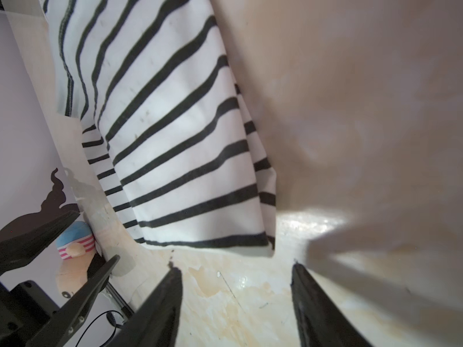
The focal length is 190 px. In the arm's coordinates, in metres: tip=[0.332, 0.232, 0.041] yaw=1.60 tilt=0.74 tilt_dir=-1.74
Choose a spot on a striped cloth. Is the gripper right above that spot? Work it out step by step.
Striped cloth: pixel (148, 88)
Spot straight below the gripper: (266, 244)
Error right in the picture: about -0.063 m
Error up in the picture: about 0.081 m
Picture right, in the arm's axes = (cos(yaw), sin(yaw)) = (cos(1.60), sin(1.60)) = (-0.029, 1.000)
Picture up, in the arm's axes = (-sin(yaw), cos(yaw)) = (-1.000, -0.029)
Move = error right * picture right + error up * picture up = -0.063 * (-0.029, 1.000) + 0.081 * (-1.000, -0.029) = (-0.079, -0.065) m
New position = tip + move = (0.332, 0.232) + (-0.079, -0.065) = (0.253, 0.167) m
Length of the move = sqrt((-0.079)^2 + (-0.065)^2) = 0.102 m
Lined up (within 0.02 m)? 0.102 >= 0.02, so no
